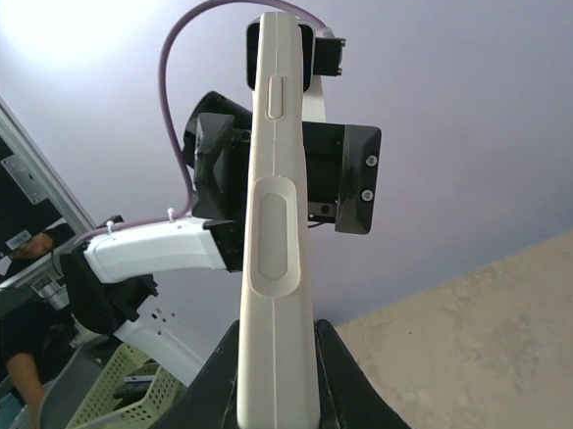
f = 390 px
- the surface at x=454, y=147 ↔ the cream phone case at pixel x=277, y=219 distance (centimeters): 72.1
- depth to the cream phone case at pixel x=277, y=219 (centimeters): 7.3
- distance from camera to the surface at x=294, y=78 (centimeters): 9.6
- d(the surface at x=417, y=416, the surface at x=294, y=78) (centimeters): 58.8
